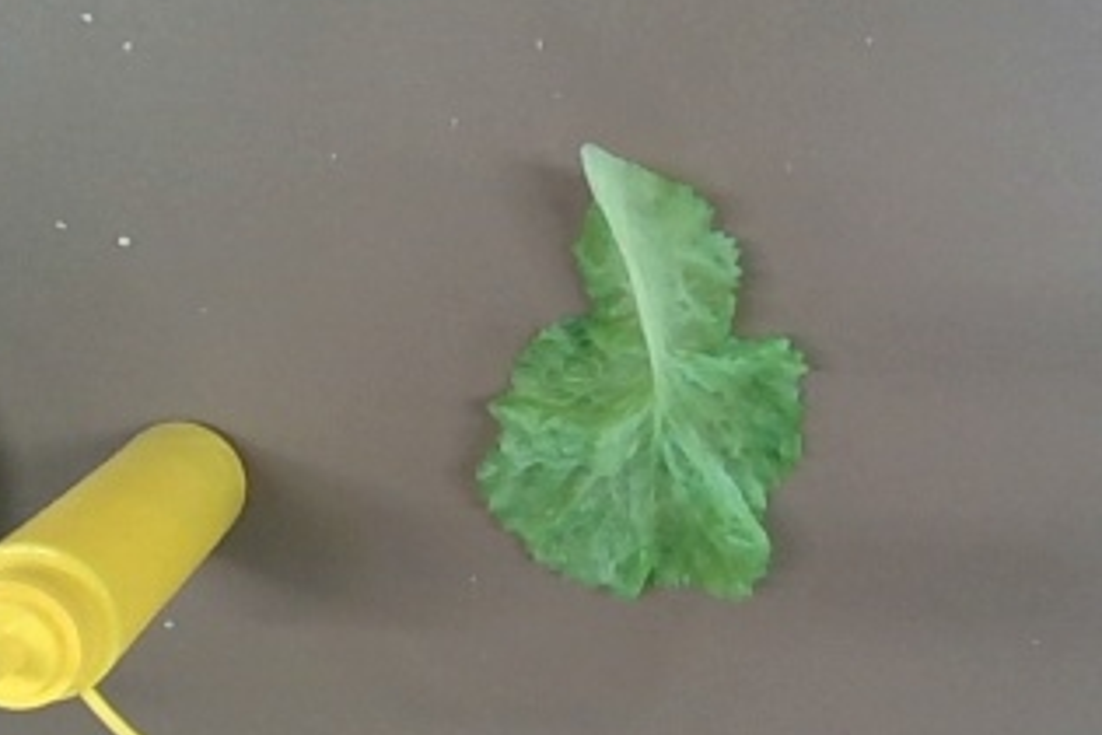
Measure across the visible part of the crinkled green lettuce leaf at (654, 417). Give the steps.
True size ~ 14.2 cm
Edges: (593, 587), (723, 228)
Apparent size = sqrt((723 - 593)**2 + (587 - 228)**2) = 382 px
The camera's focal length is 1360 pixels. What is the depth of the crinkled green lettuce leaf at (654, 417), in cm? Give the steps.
Depth = focal length * true size / apparent size = 1360 * 14.2 / 382 = 50.6 cm
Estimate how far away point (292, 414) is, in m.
0.501
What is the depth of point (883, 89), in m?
0.471
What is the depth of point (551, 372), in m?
0.491
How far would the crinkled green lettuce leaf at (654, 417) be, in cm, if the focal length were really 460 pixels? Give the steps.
Depth = focal length * true size / apparent size = 460 * 14.2 / 382 = 17.1 cm
